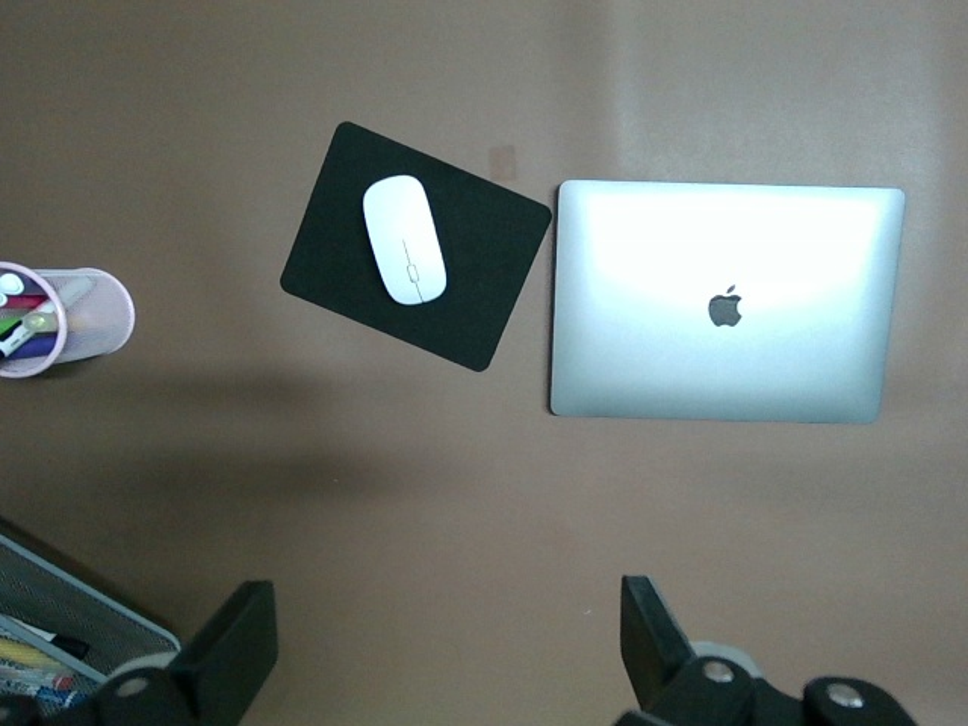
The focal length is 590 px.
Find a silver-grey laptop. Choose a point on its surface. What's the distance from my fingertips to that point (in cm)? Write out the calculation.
Where the fingertips would meet: at (451, 591), depth ≈ 16.4 cm
Silver-grey laptop: at (714, 301), depth ≈ 52.2 cm
Ahead = object depth − fingertip depth = 52.2 − 16.4 = 35.8 cm
Right of the fingertips ≈ 21.2 cm
Down from the fingertips ≈ -12.3 cm
Total distance = √(ahead² + right² + down²) = √(35.8² + 21.2² + (-12.3)²) = 43.4 cm
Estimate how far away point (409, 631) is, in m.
0.59
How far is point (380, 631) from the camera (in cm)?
58.8
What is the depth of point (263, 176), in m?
0.52
